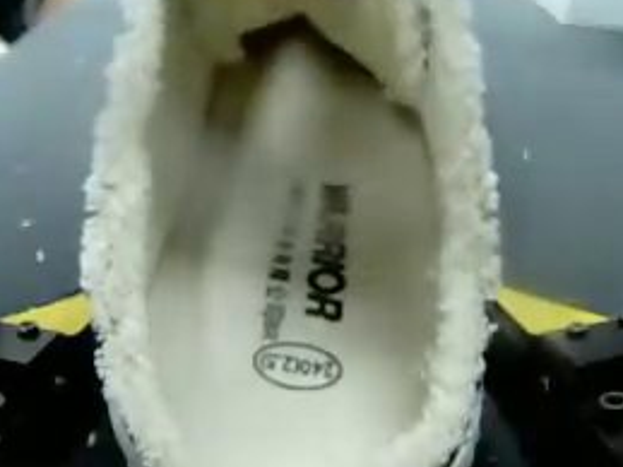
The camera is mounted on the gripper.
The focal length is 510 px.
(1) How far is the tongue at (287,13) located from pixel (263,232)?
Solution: 2.6 inches
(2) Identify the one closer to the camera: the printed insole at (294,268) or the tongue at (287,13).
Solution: the printed insole
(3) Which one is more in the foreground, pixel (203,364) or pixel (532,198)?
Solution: pixel (203,364)
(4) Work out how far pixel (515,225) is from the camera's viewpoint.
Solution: 6.7 inches
